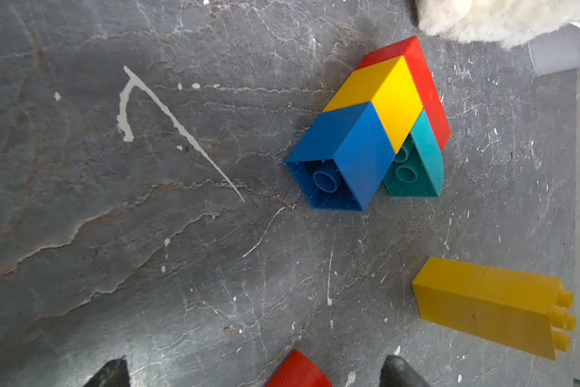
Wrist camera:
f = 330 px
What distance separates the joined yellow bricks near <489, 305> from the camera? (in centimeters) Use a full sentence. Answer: The joined yellow bricks near <489, 305> sits 20.2 centimeters from the camera.
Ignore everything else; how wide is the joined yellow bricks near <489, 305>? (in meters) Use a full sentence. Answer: The width of the joined yellow bricks near <489, 305> is 0.044 meters.
